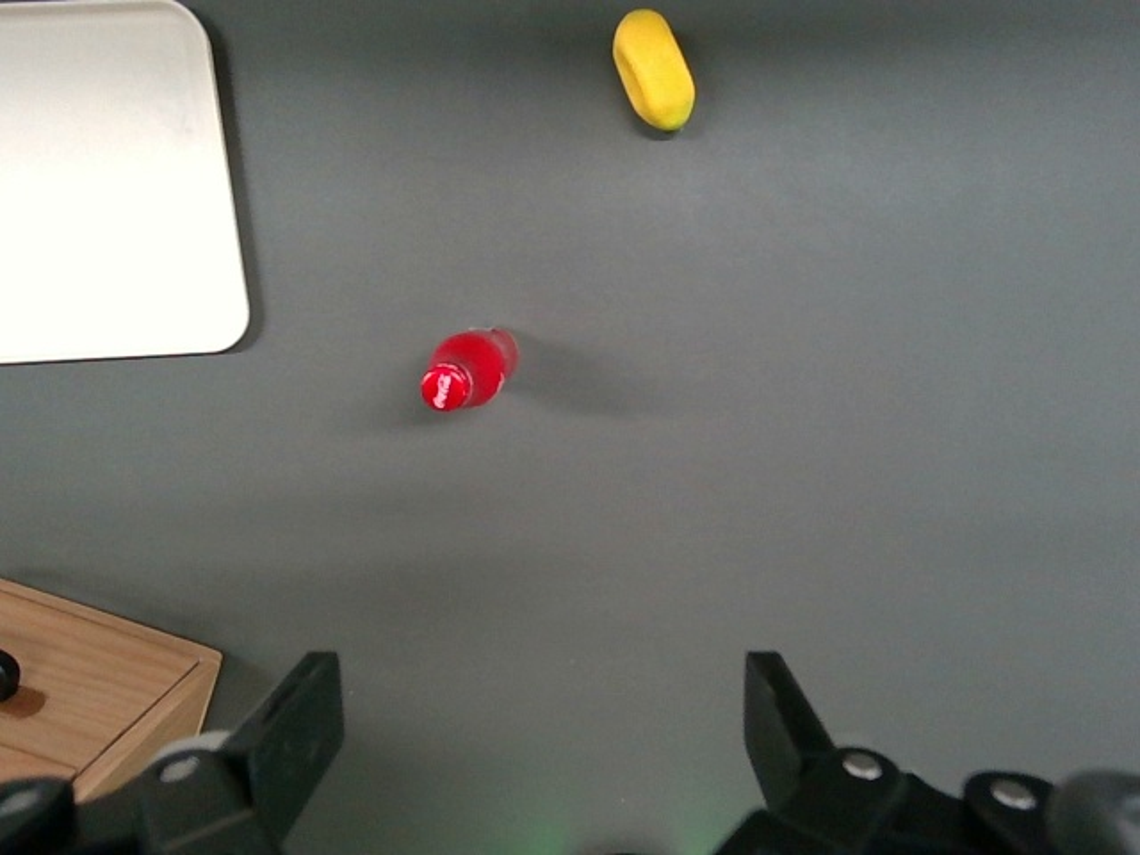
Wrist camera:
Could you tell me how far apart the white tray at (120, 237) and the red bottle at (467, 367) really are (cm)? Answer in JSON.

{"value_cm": 35.5}

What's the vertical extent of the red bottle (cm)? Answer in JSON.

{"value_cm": 18.1}

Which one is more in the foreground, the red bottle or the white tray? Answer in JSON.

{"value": "red bottle"}

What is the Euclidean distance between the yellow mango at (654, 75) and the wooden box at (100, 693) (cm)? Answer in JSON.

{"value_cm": 63.5}

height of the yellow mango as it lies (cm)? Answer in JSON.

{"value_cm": 7.0}

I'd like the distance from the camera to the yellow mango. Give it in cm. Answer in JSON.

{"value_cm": 47.5}

